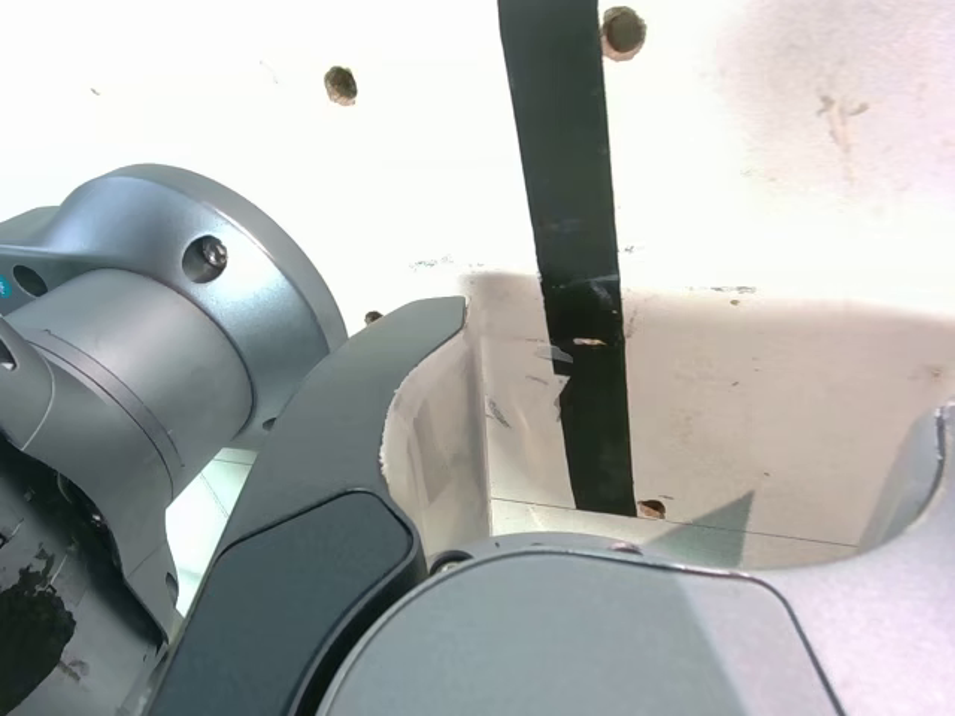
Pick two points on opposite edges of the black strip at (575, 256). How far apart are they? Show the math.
Actual span ~ 2.0 cm
Edge pixels: (537, 260), (617, 253)
Apparent span = sqrt((617 - 537)**2 + (260 - 253)**2) = 80 px
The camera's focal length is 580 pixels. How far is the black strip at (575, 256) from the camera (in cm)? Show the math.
Distance = focal length * actual span / apparent span = 580 * 2.0 / 80 = 14.5 cm
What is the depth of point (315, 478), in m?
0.077
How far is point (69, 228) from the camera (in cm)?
16.9
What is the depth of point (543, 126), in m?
0.129
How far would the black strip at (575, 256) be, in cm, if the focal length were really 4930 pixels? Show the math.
Distance = focal length * actual span / apparent span = 4930 * 2.0 / 80 = 123.2 cm
